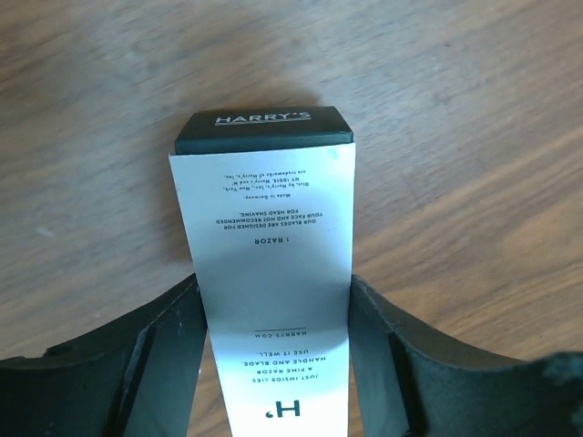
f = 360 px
**Question:** the spot at (542,166) or the spot at (209,402) nearer to camera
Reply in plain English.
**Answer:** In this photo, of the spot at (542,166) and the spot at (209,402), the one closer to the camera is the spot at (542,166).

**Question:** Checking: how far is the spot at (59,50) from my camera right now? [millimeters] Reply in plain English.
**Answer:** The depth of the spot at (59,50) is 113 mm.

**Question:** Work out how far the spot at (8,315) is from the camera's viewpoint. [millimeters] Reply in plain English.
**Answer:** The estimated depth of the spot at (8,315) from the camera is 154 mm.

**Question:** Please determine how far apart the spot at (154,48) and the spot at (372,169) are. [millimeters] Reply in plain English.
**Answer:** The vector from the spot at (154,48) to the spot at (372,169) has a length of 95 mm.

**Question:** How far does the camera sit from the spot at (318,248)? [millimeters] Reply in plain English.
**Answer:** As far as I can tell, the spot at (318,248) is 120 mm from the camera.

